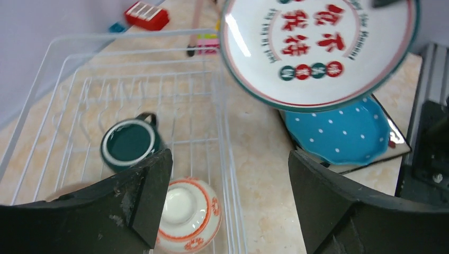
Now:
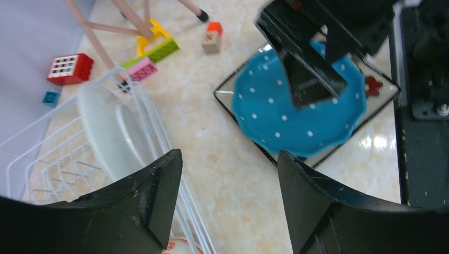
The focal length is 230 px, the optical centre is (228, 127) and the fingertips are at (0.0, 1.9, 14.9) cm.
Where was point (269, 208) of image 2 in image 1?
[280, 194]
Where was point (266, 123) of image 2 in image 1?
[304, 128]
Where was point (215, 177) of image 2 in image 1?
[243, 153]
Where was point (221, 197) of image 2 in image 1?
[242, 169]
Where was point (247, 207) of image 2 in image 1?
[261, 186]
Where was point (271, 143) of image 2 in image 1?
[305, 144]
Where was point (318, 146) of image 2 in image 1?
[341, 160]
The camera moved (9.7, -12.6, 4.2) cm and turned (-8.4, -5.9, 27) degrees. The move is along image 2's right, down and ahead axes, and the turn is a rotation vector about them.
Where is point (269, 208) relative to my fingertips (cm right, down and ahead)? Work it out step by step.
Same point in image 1: (280, 194)
Lens distortion: small
Without the rotation = (280, 194) rotated by (8.4, 5.9, -27) degrees = (321, 125)
Shift in y = 125 − 208 = -83 px
Pixels from centre = 125 − 127 = -2 px
Depth = (focal length × move down − pixels from centre × move ahead) / shift = (230 × (-12.6) − (-2) × 4.2) / (-83) = (-2898 − (-8.4)) / (-83) = -2889.6 / (-83) = 34.8 cm
Right of the camera = (x − centre x) × depth / focal length = (269 − 228) × 34.8 / 230 = 6.2 cm
Down from the camera = (y − centre y) × depth / focal length = (208 − 127) × 34.8 / 230 = 12.3 cm
From the fingertips = (right, down, depth) − fingertips = (6.2, 12.3, 34.8) − (0.0, 1.9, 14.9) = (6.2, 10.4, 19.9) cm
Between the fingers? no
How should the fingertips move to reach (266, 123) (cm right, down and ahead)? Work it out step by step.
Same point in image 1: (304, 128)
Lens distortion: small
Without the rotation = (304, 128) rotated by (8.4, 5.9, -27) degrees = (316, 52)
Shift in y = 52 − 123 = -71 px
Pixels from centre = 52 − 127 = -75 px
Depth = (focal length × move down − pixels from centre × move ahead) / shift = (230 × (-12.6) − (-75) × 4.2) / (-71) = (-2898 − (-315)) / (-71) = -2583 / (-71) = 36.4 cm
Right of the camera = (x − centre x) × depth / focal length = (266 − 228) × 36.4 / 230 = 6.0 cm
Down from the camera = (y − centre y) × depth / focal length = (123 − 127) × 36.4 / 230 = -0.6 cm
From the fingertips = (right, down, depth) − fingertips = (6.0, -0.6, 36.4) − (0.0, 1.9, 14.9) = (6.0, -2.5, 21.5) cm
Between the fingers? no
